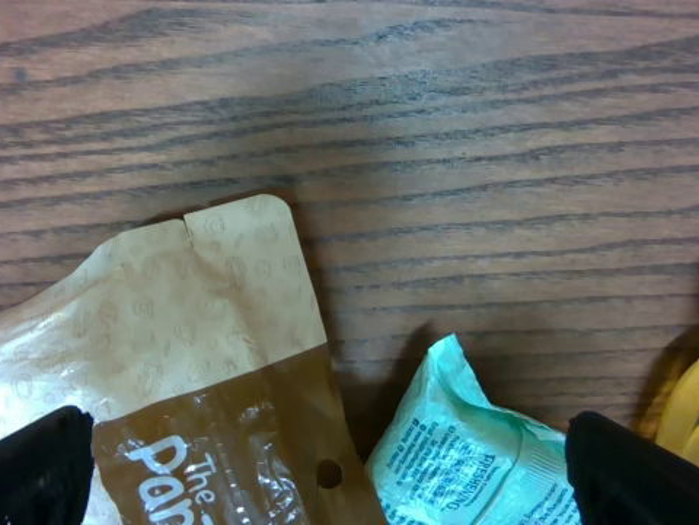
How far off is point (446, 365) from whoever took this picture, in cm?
Approx. 12.6 cm.
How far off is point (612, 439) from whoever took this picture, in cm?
Approx. 8.1 cm.
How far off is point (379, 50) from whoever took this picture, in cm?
Approx. 13.2 cm.
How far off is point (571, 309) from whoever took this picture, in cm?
Approx. 14.8 cm.
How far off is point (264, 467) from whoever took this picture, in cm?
Approx. 11.8 cm.
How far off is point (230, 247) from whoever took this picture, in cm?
Approx. 12.6 cm.
